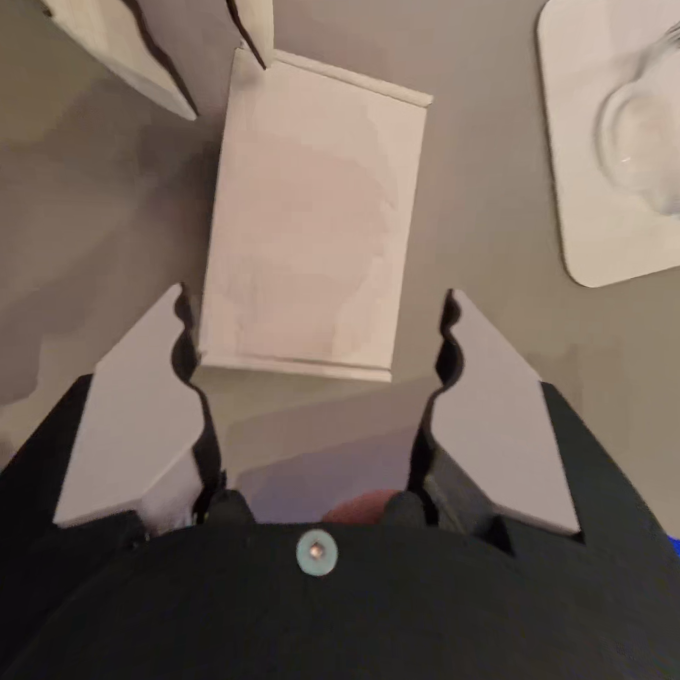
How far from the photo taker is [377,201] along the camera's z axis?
0.591 feet

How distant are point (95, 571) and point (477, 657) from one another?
0.053 meters

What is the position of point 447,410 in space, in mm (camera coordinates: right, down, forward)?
(24, 15, 81)

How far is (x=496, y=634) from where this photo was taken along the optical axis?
0.153 ft

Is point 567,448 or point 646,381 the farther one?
point 646,381

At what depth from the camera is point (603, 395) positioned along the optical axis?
12.71 inches

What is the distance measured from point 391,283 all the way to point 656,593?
15.1cm

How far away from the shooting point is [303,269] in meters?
0.173

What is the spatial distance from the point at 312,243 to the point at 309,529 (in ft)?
0.468

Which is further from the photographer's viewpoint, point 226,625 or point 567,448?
point 567,448

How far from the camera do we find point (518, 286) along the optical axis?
0.282 metres

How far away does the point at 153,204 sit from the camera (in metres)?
0.194

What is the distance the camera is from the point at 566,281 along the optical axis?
29.6 cm

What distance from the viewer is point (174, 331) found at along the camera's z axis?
98mm

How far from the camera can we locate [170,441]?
6.9cm

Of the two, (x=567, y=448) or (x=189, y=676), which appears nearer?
(x=189, y=676)

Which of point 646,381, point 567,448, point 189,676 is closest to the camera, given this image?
point 189,676

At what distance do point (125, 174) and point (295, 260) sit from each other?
0.121 metres

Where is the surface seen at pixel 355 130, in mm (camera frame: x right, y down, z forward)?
(7, -110, 171)

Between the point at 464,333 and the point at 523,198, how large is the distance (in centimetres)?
22.7

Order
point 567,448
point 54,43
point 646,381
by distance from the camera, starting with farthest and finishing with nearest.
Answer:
point 646,381 → point 54,43 → point 567,448

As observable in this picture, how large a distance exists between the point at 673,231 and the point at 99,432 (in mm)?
438

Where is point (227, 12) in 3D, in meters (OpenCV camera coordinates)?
(-0.069, -0.202, 0.191)
